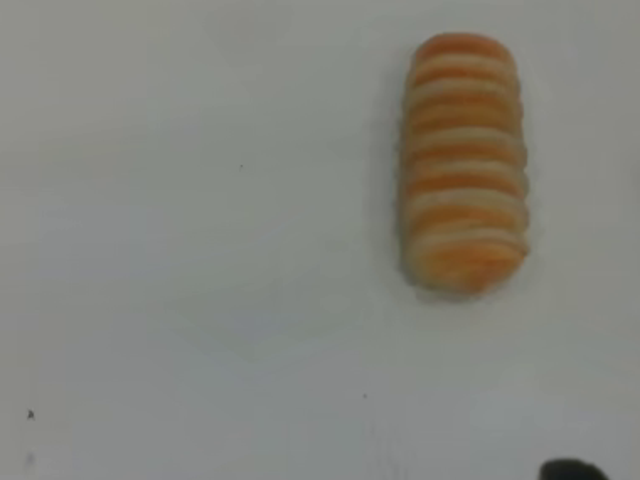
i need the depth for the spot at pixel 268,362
50.0 centimetres
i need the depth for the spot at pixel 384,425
48.6 centimetres
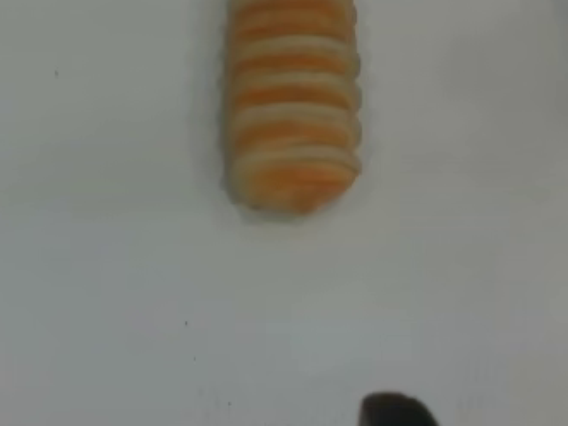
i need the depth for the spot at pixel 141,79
52.4 centimetres
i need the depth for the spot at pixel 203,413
46.2 centimetres
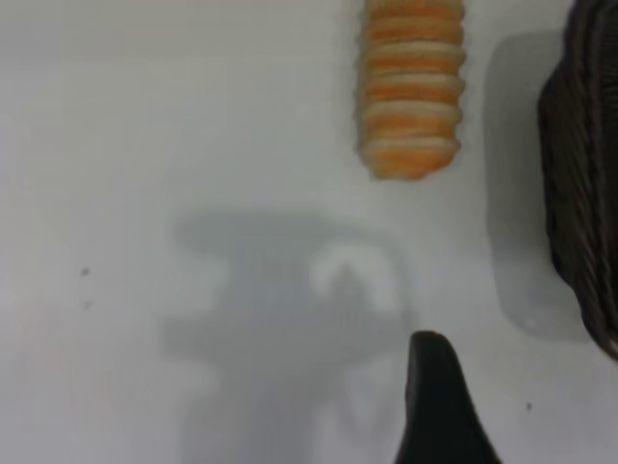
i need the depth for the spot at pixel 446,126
36.7 centimetres
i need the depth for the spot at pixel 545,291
40.1 centimetres
